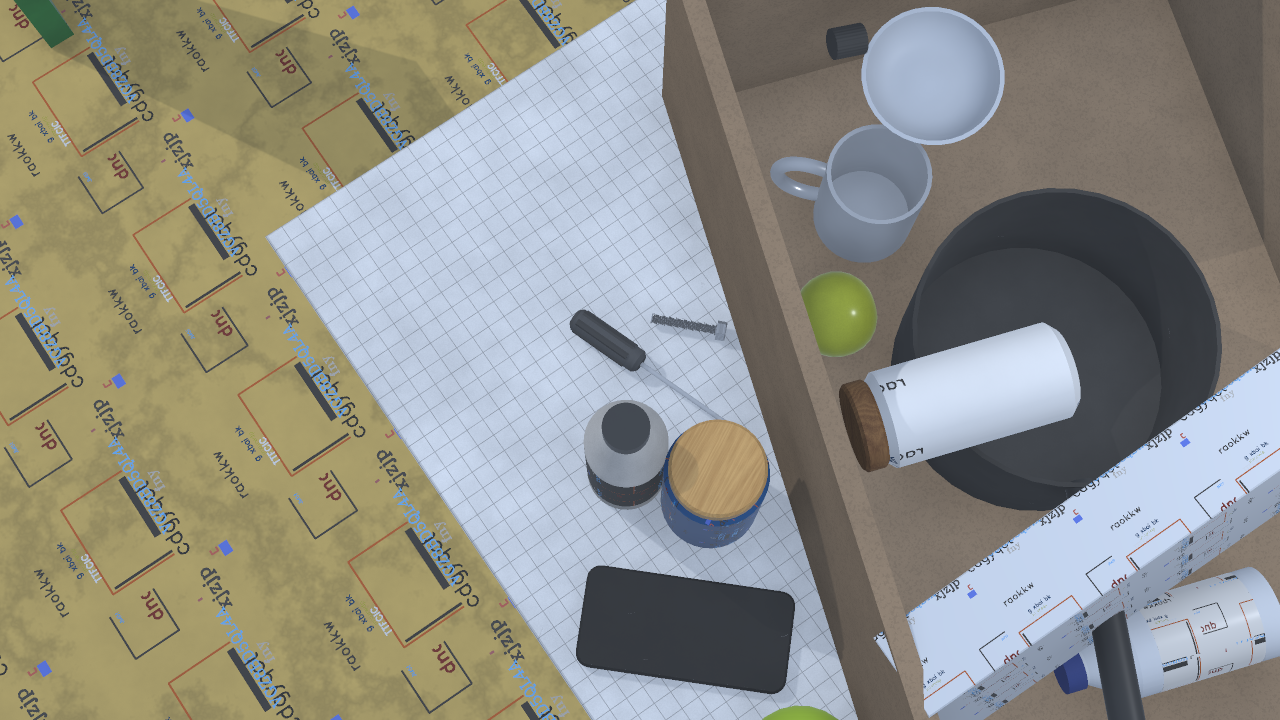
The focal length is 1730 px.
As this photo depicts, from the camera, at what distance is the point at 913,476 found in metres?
1.208

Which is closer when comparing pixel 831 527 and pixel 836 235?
pixel 831 527

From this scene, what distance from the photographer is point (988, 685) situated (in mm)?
987

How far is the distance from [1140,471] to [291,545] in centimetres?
139.5

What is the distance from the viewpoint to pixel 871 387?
3.460 feet

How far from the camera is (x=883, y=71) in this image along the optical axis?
1185mm

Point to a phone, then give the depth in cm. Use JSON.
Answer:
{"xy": [686, 629], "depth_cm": 117.6}

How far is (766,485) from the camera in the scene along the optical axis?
1097 millimetres

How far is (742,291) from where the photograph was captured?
114.8 cm

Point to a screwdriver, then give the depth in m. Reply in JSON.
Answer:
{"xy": [620, 349], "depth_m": 1.212}

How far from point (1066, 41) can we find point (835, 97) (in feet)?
0.589

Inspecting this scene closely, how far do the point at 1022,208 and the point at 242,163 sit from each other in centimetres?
135.7

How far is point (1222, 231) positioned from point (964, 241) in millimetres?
212

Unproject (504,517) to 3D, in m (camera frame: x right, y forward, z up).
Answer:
(-0.094, 1.202, -0.110)

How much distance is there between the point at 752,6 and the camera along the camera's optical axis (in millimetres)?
1137

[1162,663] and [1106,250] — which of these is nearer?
[1162,663]

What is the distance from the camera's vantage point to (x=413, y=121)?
7.473 feet

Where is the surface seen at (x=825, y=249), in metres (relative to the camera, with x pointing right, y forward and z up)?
(0.134, 1.247, 0.080)
